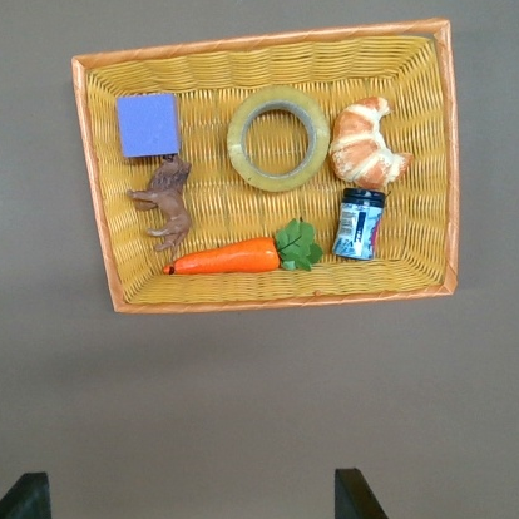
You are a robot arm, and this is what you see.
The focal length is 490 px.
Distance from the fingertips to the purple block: 436 mm.
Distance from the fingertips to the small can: 443 mm.
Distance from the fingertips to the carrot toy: 432 mm.
